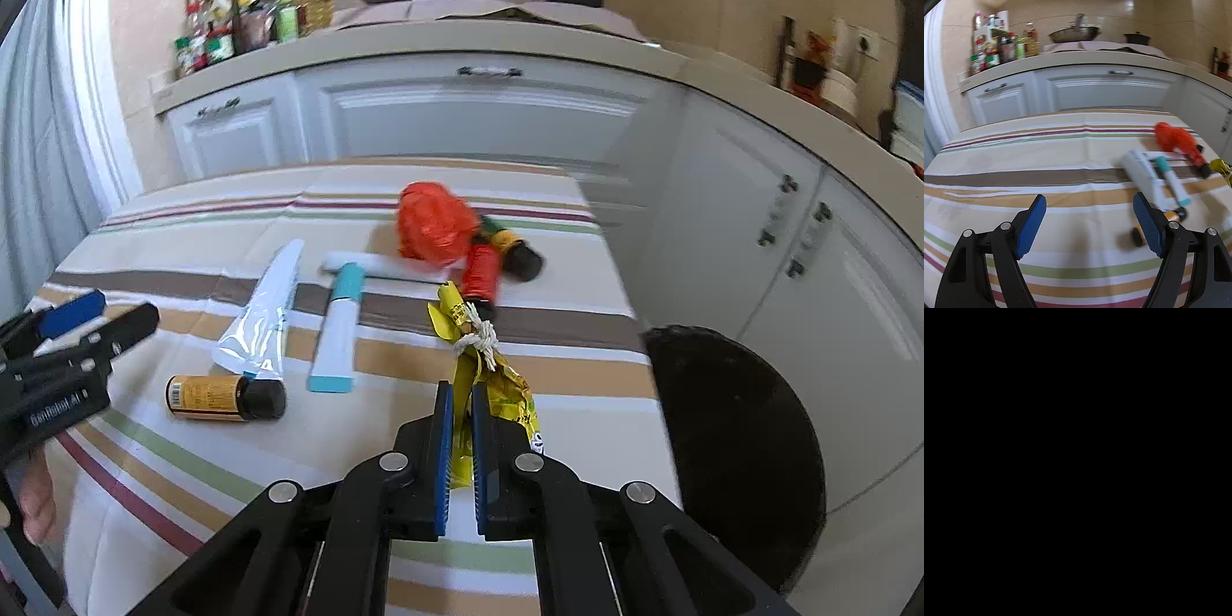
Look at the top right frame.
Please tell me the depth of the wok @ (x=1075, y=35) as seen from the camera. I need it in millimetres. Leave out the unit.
607
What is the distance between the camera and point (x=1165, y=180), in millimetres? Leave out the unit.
187
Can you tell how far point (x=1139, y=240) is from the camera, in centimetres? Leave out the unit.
11.3
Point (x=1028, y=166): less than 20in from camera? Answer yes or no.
Yes.
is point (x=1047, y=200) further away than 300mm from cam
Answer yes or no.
No.
